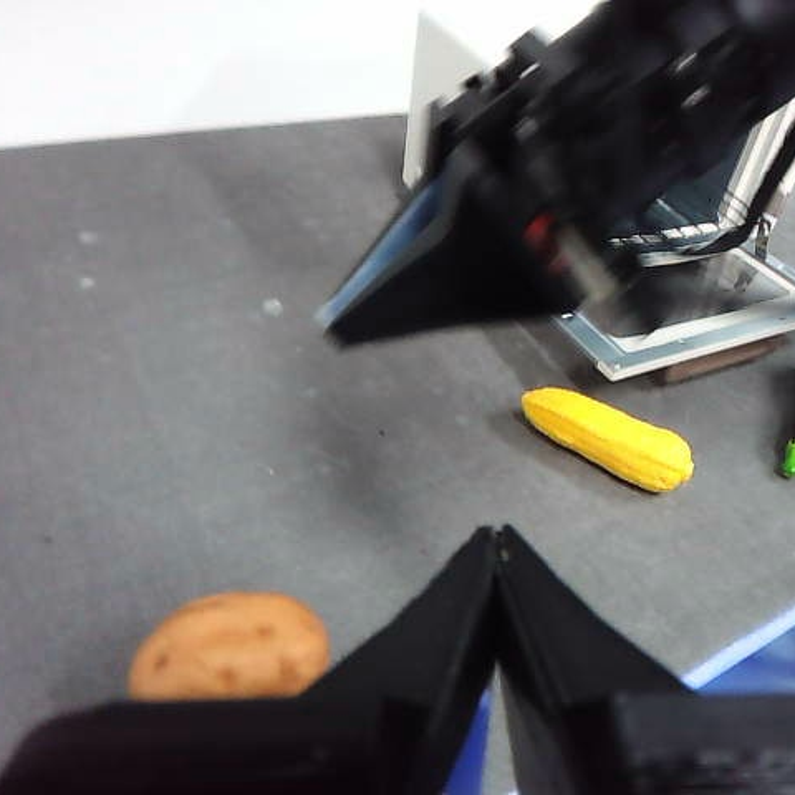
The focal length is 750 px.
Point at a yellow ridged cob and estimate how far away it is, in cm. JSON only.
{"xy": [638, 451], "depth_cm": 53.2}
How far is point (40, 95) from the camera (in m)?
0.751
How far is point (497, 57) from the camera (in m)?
0.600
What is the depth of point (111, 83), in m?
0.782
